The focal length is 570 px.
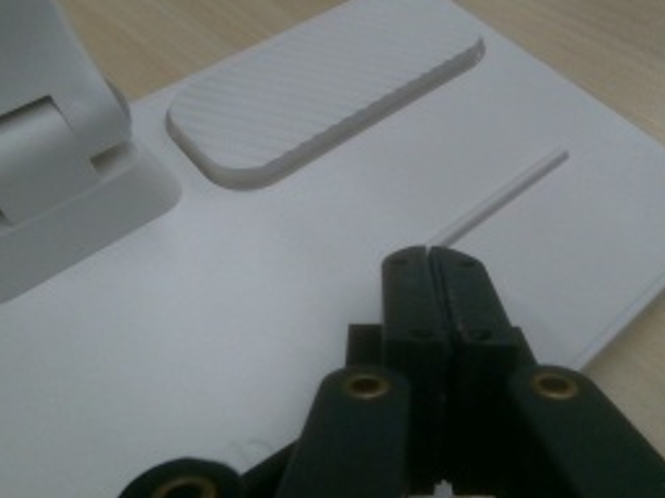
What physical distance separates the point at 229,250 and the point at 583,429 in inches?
3.27

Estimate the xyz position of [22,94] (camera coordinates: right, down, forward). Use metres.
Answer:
(-0.054, -0.027, 0.104)

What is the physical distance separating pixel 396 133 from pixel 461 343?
0.260 feet

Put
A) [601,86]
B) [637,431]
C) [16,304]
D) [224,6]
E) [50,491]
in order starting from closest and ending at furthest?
[637,431], [50,491], [16,304], [601,86], [224,6]

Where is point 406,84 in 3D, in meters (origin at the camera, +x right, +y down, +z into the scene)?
(0.020, -0.043, 0.147)

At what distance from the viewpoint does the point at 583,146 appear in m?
0.139

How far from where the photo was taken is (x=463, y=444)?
0.250 ft

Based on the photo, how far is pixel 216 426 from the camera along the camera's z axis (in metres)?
0.101

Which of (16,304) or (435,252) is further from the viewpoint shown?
(16,304)

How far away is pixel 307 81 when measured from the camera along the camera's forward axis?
5.84 inches

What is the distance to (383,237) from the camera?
12.4 centimetres

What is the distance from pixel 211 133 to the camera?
0.453 ft

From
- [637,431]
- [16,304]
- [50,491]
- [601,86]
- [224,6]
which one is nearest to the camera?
[637,431]

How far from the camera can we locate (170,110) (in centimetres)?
14.4

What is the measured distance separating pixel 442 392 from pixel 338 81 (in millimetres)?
97

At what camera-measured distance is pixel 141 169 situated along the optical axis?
123mm

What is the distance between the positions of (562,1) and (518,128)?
9.5cm

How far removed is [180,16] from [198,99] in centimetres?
7.7

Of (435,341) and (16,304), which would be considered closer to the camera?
(435,341)

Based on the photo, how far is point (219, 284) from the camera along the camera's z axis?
0.388 feet

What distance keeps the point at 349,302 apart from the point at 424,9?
0.100m

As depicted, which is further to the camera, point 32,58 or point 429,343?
point 32,58

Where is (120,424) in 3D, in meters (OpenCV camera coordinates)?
(-0.037, 0.031, 0.102)
